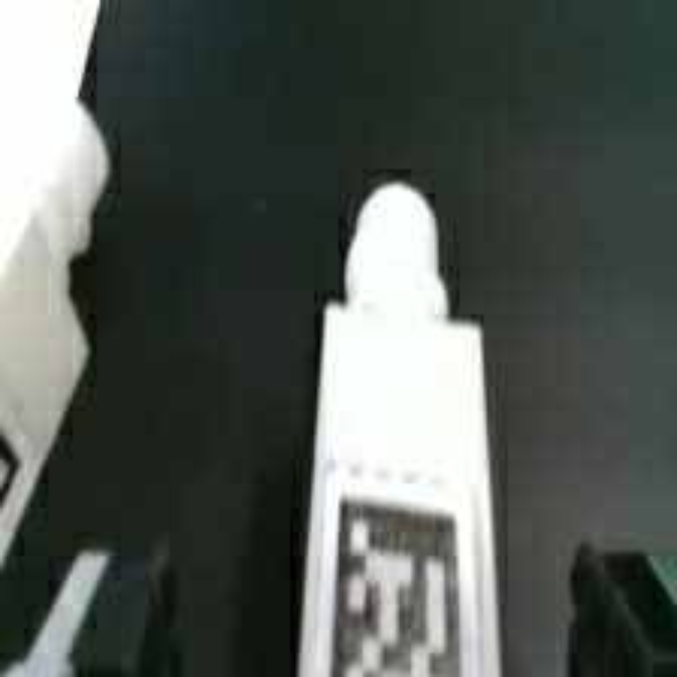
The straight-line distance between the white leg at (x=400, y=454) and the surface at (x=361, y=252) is 3.6cm.
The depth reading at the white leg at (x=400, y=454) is 8.1cm.
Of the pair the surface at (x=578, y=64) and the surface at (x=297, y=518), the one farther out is the surface at (x=578, y=64).
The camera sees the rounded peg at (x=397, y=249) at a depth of 10.5cm.
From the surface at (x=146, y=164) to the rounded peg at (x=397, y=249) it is 8.5cm.
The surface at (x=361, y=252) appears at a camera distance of 10.9cm.
